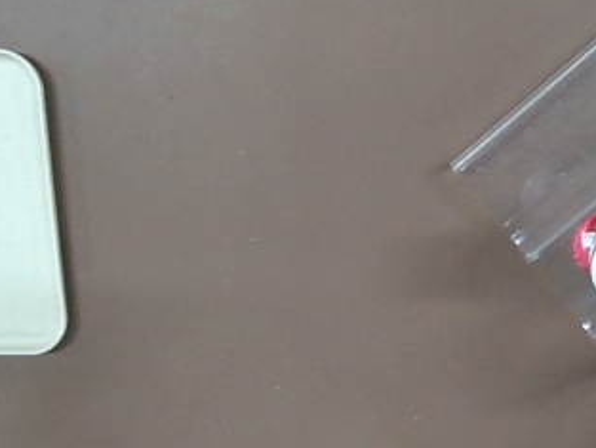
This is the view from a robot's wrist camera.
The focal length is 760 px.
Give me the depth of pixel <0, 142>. 64 centimetres
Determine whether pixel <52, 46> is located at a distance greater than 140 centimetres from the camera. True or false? false
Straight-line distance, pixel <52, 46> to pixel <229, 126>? 15 centimetres
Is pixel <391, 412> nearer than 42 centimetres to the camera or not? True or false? false
